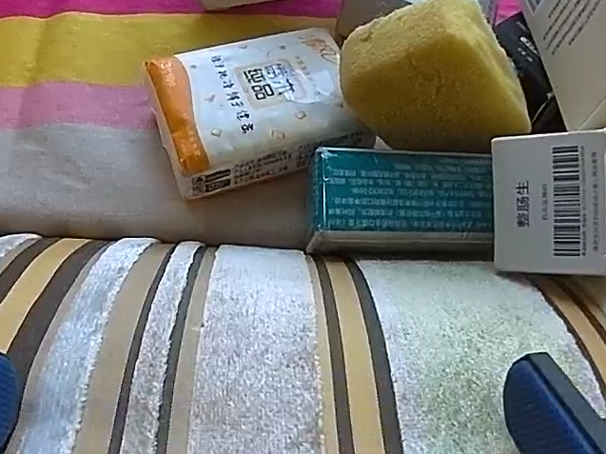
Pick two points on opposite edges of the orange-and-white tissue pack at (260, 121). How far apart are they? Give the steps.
Physical size ~ 5.4 cm
Edges: (238, 41), (276, 178)
Size in pixels = sqrt((276 - 238)**2 + (178 - 41)**2) = 142 px
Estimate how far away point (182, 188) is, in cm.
19.9
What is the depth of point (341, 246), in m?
0.18
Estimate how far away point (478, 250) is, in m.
0.19
